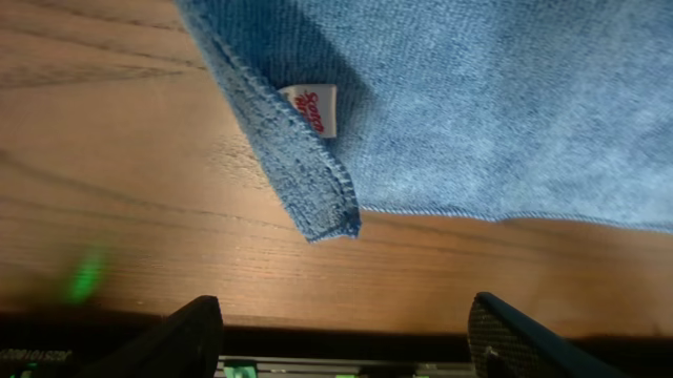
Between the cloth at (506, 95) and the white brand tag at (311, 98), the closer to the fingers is the white brand tag.
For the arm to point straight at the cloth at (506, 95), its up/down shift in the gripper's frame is 0.050 m up.
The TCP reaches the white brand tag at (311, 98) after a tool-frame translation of 0.008 m left, 0.049 m up and 0.046 m forward.
